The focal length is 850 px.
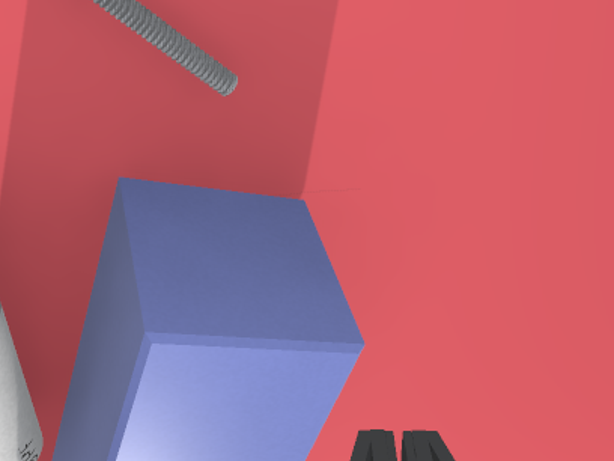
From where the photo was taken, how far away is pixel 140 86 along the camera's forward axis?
135mm

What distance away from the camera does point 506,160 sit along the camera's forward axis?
0.542 ft

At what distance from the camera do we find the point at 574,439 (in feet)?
0.780

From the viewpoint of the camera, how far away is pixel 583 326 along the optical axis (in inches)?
8.08

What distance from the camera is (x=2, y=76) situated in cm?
12.8

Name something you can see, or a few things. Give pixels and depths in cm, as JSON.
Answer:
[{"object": "bolt", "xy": [137, 17], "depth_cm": 12.3}, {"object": "block", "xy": [187, 410], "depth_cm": 12.7}]

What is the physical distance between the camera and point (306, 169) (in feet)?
0.505

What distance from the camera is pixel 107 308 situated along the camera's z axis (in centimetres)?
14.2

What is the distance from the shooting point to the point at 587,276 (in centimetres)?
19.4
